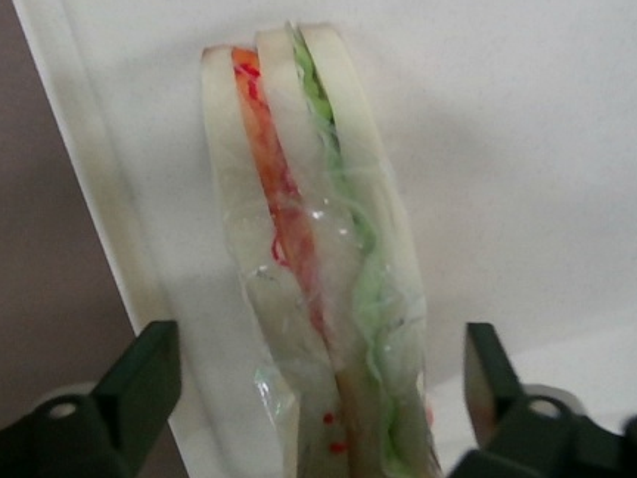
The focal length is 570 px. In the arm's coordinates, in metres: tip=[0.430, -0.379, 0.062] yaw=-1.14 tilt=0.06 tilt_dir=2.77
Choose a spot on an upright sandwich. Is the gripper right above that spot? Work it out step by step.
Upright sandwich: pixel (313, 267)
Where the gripper would land: (325, 338)
Error right in the picture ~ -0.001 m
Error up in the picture ~ 0.026 m
Picture right, in the arm's axes = (cos(yaw), sin(yaw)) = (cos(-1.14), sin(-1.14)) = (0.418, -0.909)
Picture up, in the arm's axes = (-sin(yaw), cos(yaw)) = (0.909, 0.418)
Move = error right * picture right + error up * picture up = -0.001 * (0.418, -0.909) + 0.026 * (0.909, 0.418) = (0.023, 0.012) m
Goal = tip + move = (0.430, -0.379) + (0.023, 0.012) = (0.453, -0.367) m
Distance to move = sqrt(0.023**2 + 0.012**2) = 0.026 m
Lined up (within 0.02 m)? 0.026 >= 0.02, so no
